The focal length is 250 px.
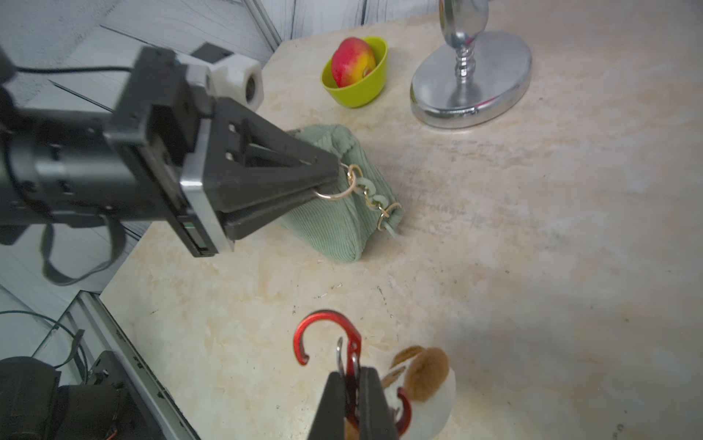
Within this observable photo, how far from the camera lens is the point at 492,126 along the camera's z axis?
0.292m

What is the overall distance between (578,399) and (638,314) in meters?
0.074

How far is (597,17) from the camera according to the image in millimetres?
299

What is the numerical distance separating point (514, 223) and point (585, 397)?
0.436 ft

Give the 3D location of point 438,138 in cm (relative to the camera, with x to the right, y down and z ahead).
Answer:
(11.6, -11.1, 31.5)

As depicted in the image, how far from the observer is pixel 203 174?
0.116 m

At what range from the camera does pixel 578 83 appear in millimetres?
273

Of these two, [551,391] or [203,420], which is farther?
[203,420]

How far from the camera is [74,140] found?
0.395 feet

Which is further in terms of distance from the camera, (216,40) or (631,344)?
(216,40)

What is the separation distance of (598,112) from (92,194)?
0.419 metres

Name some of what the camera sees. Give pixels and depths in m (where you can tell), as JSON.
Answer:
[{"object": "decoration", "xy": [426, 384]}, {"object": "red clasp", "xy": [298, 343]}, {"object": "bag", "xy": [334, 228], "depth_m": 0.231}]

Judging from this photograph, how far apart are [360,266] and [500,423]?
171mm

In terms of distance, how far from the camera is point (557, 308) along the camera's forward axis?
0.657 feet

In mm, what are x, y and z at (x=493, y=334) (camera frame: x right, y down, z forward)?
(123, 81, 209)

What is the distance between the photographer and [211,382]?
29.4 centimetres

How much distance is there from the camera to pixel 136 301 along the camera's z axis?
0.409 metres

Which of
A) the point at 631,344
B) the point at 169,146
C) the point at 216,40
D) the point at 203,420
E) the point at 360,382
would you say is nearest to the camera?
the point at 360,382
